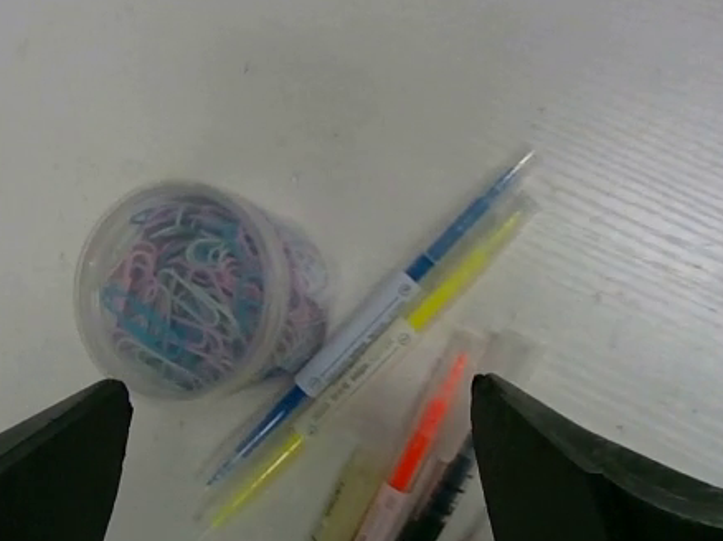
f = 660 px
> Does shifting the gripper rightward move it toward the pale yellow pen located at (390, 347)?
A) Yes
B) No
A
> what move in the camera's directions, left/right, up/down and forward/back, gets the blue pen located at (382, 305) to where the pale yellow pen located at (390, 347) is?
0.1 in right / 0.5 in down / 0.0 in back
